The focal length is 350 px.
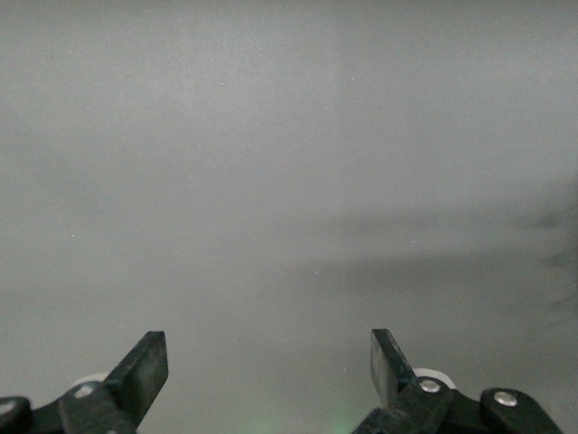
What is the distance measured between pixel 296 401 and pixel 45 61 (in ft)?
2.176

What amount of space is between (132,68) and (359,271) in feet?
1.475

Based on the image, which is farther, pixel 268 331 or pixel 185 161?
pixel 268 331

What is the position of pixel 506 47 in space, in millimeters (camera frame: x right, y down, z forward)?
(292, -236, 472)

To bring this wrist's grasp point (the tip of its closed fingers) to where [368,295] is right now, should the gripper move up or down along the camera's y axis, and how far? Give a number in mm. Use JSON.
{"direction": "down", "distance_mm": 57}

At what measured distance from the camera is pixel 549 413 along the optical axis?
1.994 feet

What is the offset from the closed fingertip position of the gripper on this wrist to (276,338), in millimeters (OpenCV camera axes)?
(-15, 135, 423)

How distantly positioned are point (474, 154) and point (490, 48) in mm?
142

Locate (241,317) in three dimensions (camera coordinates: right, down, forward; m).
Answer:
(-0.083, 0.160, 0.579)

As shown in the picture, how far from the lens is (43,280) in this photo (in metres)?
0.571

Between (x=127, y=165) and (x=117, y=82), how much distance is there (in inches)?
4.58

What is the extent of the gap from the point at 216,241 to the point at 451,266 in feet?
1.217

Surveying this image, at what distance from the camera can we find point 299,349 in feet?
1.939

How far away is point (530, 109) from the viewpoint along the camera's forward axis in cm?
49.0

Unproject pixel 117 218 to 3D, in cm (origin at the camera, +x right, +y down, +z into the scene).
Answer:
(-27.1, -0.4, 54.3)

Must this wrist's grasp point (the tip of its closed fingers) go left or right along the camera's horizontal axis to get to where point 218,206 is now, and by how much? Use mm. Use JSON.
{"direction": "left", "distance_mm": 102}

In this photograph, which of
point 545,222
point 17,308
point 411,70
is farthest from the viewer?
point 17,308

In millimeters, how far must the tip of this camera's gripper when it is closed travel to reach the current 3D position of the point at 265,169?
382

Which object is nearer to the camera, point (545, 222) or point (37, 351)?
point (545, 222)

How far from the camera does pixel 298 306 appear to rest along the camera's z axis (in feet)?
1.874

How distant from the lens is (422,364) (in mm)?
592

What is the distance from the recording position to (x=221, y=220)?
540 mm

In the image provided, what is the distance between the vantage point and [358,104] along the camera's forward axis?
0.494 m

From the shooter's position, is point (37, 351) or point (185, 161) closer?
point (185, 161)

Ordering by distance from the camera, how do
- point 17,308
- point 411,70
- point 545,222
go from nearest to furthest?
point 411,70 < point 545,222 < point 17,308

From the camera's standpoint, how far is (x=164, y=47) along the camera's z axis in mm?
482

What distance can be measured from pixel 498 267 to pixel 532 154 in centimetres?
17.7
